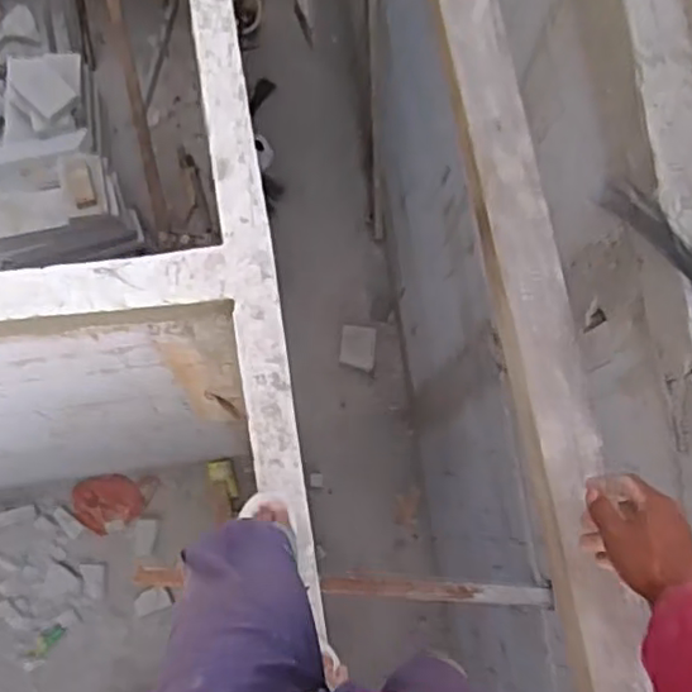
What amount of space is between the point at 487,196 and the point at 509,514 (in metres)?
1.563

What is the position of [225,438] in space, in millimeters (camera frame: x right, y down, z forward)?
(-446, 351, 2789)

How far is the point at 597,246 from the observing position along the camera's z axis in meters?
1.875

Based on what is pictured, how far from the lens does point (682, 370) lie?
155.4cm

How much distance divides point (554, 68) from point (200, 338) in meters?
1.150

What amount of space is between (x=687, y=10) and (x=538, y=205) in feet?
2.089

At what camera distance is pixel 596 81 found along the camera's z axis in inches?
73.48

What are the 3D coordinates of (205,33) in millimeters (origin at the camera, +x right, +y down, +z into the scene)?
(-276, -601, 1576)

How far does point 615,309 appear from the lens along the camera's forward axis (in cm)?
180.4

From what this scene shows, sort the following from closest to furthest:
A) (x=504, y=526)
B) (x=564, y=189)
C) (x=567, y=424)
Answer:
(x=567, y=424)
(x=564, y=189)
(x=504, y=526)

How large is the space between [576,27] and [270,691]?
1.806 meters

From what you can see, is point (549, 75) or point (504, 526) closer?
point (549, 75)

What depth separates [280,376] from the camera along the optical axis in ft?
4.671

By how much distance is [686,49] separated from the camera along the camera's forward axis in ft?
5.414

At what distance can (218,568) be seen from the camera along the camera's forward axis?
0.745m

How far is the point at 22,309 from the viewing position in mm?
1417

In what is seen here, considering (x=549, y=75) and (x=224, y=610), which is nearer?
(x=224, y=610)

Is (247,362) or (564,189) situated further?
(564,189)

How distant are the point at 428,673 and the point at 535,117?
1701 millimetres

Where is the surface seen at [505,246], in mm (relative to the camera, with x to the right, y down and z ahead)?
(281, -169, 1374)

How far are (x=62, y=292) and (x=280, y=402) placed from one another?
1.496ft

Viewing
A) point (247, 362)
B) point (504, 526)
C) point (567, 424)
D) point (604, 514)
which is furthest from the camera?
point (504, 526)

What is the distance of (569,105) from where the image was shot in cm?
200.5
